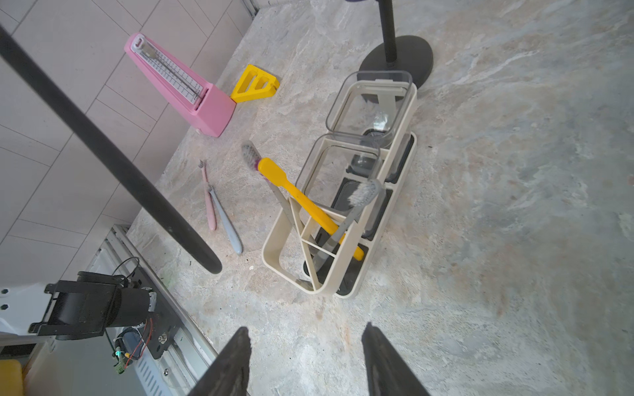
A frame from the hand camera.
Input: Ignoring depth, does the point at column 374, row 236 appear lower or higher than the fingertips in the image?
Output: higher
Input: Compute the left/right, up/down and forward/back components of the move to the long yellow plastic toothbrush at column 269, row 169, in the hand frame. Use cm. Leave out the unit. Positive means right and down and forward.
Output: (-3.1, -3.6, 10.5)
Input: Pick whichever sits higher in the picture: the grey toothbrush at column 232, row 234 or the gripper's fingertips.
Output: the grey toothbrush at column 232, row 234
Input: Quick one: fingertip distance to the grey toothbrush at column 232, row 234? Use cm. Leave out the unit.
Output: 34.4
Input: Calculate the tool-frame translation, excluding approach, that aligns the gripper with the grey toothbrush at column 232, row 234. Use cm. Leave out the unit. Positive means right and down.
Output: (-14.1, 13.3)
